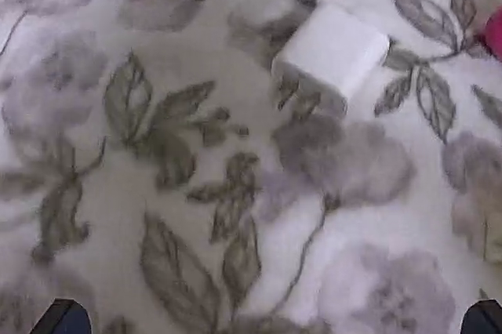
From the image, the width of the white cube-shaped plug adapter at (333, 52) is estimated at 1.6 in.
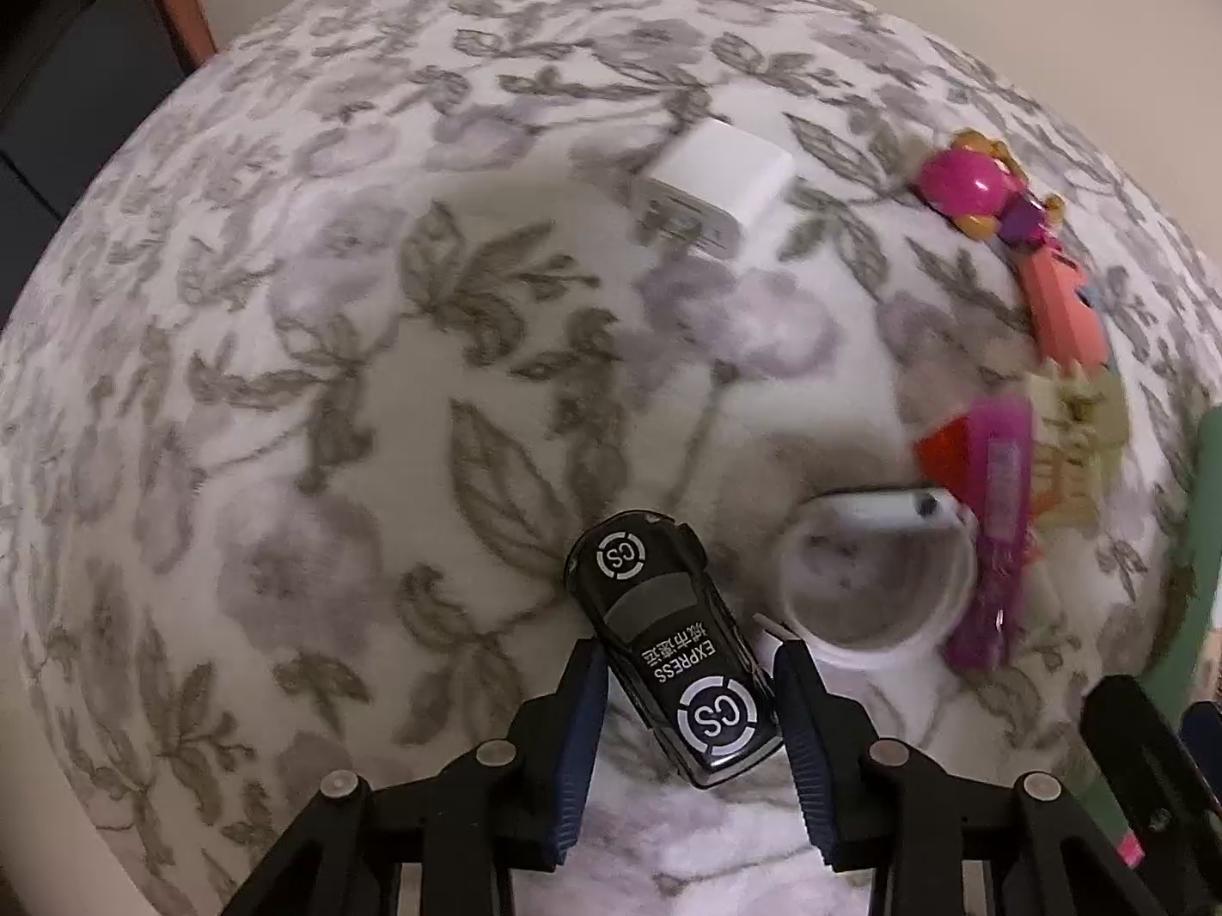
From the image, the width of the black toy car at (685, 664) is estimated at 1.2 in.
